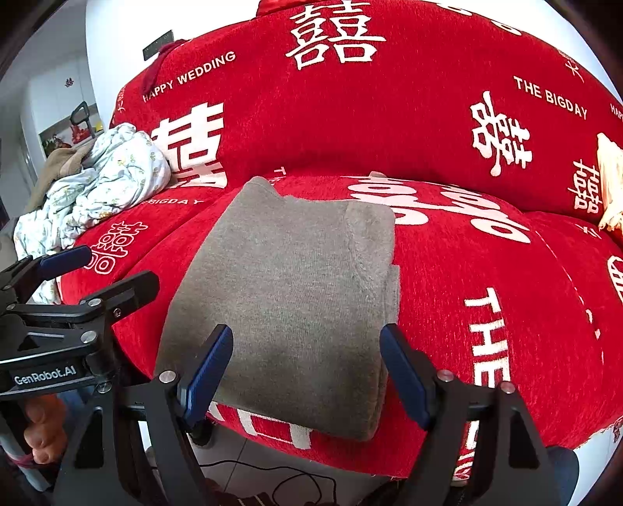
<question>how far apart pixel (355, 192) and pixel (284, 76)
Answer in cm. Tell me briefly.</question>
<answer>I get 37.7 cm.</answer>
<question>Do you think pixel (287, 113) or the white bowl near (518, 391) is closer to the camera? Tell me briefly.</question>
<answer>I can't see the white bowl here.</answer>
<question>What is the true 3D distance from the folded grey knit garment near (288, 295) to pixel (290, 209)? Answer in cm. Tell me briefly.</question>
<answer>I get 13.7 cm.</answer>
<question>distance camera pixel (291, 383)
Answer in cm. Tell me briefly.</question>
<answer>It's roughly 15.7 cm from the lens.</answer>
